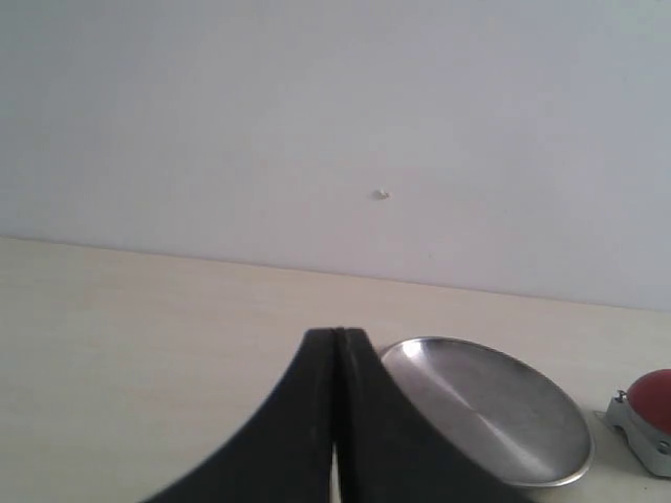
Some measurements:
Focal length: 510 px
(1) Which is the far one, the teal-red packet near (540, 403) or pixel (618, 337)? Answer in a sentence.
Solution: I can't find the teal-red packet in this picture.
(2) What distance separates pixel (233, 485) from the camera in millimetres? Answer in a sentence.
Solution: Pixel (233, 485) lies at roughly 60 millimeters from the camera.
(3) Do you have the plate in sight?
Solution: yep
